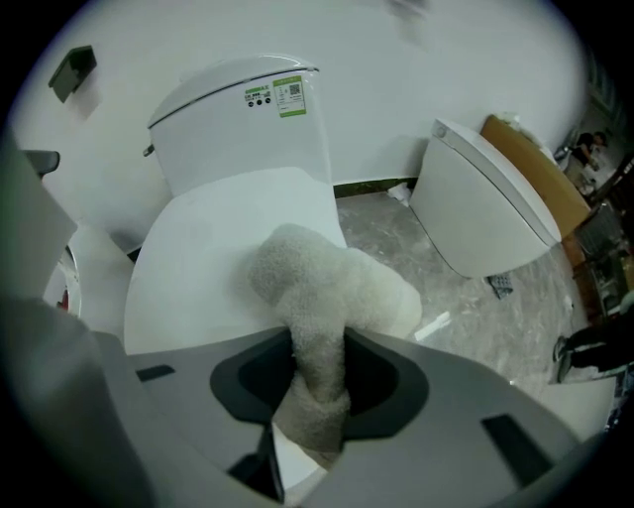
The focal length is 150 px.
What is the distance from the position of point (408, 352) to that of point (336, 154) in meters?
0.79

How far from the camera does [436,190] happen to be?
583 millimetres

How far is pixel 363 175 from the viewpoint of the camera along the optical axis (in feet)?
2.51

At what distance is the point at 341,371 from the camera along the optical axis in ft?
0.29

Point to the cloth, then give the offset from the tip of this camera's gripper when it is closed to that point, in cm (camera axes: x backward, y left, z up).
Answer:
(327, 298), offset (0.7, -1.2, 2.3)

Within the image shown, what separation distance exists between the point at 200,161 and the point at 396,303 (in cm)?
42.8

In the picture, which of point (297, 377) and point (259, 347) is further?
point (297, 377)

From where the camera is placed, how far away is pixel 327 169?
29.3 centimetres

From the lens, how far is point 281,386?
7.9cm

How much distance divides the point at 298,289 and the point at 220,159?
13.69 inches

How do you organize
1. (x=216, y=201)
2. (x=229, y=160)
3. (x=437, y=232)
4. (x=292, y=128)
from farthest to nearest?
(x=437, y=232)
(x=229, y=160)
(x=292, y=128)
(x=216, y=201)

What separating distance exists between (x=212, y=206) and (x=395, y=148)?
0.87 metres

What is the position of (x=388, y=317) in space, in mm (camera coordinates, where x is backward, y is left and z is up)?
(-101, -51, -47)

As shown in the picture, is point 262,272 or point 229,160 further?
point 229,160

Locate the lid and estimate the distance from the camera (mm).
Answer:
(219, 247), 164 mm

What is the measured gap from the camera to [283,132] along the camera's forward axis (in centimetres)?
24.2

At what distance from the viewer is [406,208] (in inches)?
31.90

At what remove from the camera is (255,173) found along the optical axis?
21.4 cm

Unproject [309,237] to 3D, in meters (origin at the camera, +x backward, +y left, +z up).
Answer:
(-0.114, 0.008, 0.013)
